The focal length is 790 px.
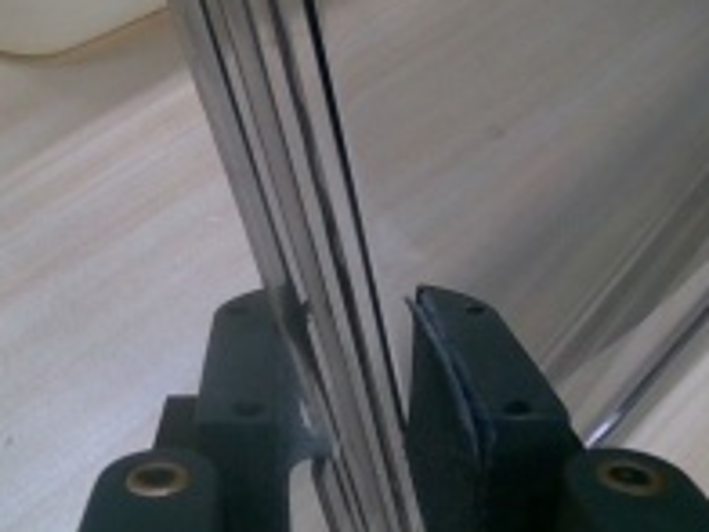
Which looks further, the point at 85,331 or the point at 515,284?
the point at 515,284

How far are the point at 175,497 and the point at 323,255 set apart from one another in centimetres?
2.8

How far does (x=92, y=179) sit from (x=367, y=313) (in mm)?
150

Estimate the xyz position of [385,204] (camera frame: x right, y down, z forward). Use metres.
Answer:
(0.008, -0.018, 0.237)

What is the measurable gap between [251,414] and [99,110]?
0.566ft

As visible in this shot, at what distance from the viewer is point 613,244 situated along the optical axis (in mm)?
247

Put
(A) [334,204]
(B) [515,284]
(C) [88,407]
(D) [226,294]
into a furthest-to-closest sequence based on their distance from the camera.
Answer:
1. (B) [515,284]
2. (D) [226,294]
3. (C) [88,407]
4. (A) [334,204]

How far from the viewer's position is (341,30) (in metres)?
0.272

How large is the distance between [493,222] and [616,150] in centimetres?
6.3

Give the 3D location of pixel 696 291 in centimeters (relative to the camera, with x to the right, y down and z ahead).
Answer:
(10.4, 0.8, 25.1)

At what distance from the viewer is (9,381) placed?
0.577 feet

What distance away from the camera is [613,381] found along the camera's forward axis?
0.225 meters

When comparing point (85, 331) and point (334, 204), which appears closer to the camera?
point (334, 204)

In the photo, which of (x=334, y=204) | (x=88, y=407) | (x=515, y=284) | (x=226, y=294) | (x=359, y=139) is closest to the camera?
(x=334, y=204)

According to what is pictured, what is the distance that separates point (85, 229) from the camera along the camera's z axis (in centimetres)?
20.3

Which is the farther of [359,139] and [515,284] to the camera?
[359,139]

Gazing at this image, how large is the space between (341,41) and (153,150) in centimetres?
8.2

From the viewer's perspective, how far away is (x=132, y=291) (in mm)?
197

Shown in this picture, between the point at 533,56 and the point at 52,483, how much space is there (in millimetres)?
218

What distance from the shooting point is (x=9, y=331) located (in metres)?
0.183

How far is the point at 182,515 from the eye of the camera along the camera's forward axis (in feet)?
0.210

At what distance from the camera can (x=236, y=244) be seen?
21.4 centimetres

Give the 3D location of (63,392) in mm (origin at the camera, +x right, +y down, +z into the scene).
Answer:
(-69, 30, 178)
